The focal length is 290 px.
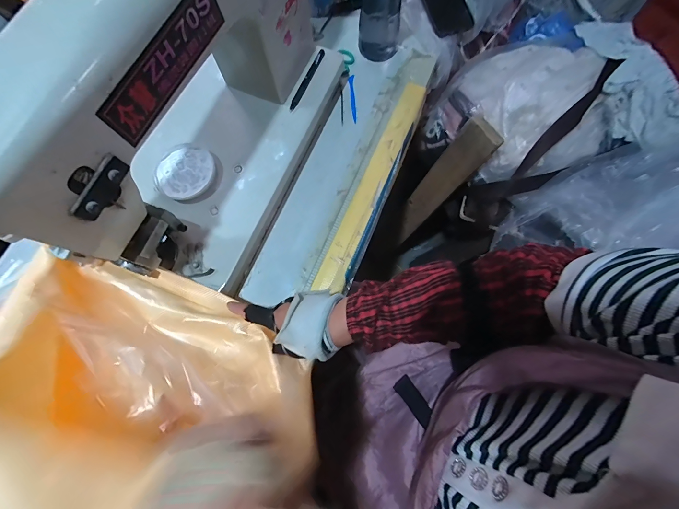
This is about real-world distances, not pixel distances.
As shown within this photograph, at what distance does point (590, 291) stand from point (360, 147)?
0.39 m

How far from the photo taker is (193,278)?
0.41 m

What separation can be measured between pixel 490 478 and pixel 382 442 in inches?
8.39

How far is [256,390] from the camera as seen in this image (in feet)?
1.13

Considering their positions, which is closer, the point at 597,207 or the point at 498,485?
the point at 498,485

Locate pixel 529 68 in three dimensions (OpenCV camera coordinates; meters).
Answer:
(0.376, -0.369, 0.583)

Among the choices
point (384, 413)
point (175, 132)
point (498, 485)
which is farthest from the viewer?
point (175, 132)

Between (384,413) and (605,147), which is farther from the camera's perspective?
(605,147)

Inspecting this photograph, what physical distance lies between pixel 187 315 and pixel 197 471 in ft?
0.83

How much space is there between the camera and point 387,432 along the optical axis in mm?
402

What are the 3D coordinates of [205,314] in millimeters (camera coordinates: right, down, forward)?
(-177, 80, 389)

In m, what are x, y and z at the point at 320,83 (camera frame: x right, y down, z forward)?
(-0.031, -0.277, 0.476)

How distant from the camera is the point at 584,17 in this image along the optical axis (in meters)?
0.62

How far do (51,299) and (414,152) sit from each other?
714mm

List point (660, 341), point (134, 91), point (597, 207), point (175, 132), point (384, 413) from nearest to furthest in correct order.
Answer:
point (660, 341)
point (134, 91)
point (384, 413)
point (175, 132)
point (597, 207)

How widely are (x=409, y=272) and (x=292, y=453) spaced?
216 mm

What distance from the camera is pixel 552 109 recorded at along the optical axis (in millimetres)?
547

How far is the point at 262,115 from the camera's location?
0.47 metres

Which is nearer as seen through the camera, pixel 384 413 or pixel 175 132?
pixel 384 413

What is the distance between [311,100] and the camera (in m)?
0.47

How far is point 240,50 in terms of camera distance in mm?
401

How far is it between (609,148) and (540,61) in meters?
0.22

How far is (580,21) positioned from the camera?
618 millimetres
